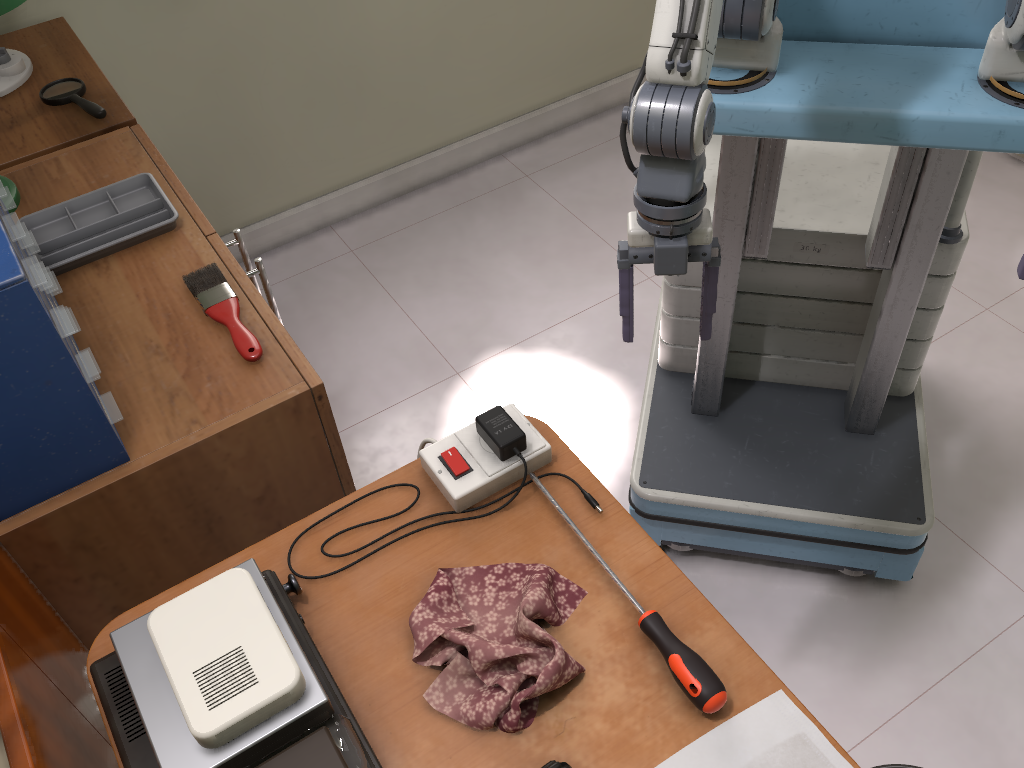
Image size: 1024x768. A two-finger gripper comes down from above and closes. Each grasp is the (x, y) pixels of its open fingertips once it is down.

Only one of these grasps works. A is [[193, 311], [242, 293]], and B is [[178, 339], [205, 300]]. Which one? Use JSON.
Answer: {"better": "A", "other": "finger_hits_object"}

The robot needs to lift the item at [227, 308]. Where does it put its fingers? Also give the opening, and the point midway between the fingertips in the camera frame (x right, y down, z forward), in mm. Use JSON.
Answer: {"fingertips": [[203, 324], [249, 304]], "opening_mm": 69, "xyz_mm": [-403, -98, 1335]}

